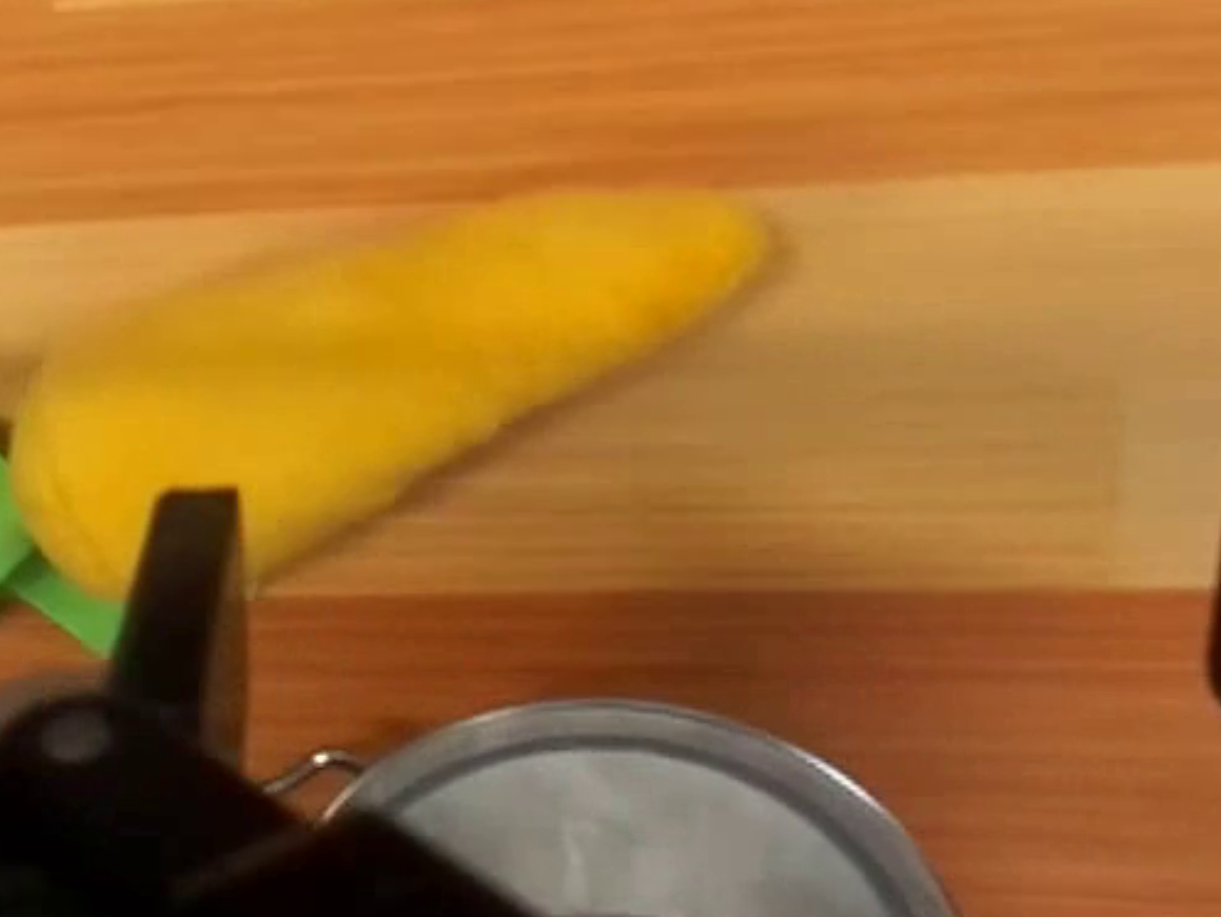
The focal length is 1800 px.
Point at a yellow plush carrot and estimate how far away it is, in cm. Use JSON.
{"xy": [297, 386], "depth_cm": 23.8}
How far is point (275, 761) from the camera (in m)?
0.289
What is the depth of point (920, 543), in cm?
26.2
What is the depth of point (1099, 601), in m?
0.260
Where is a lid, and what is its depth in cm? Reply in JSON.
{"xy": [690, 795], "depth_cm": 23.4}
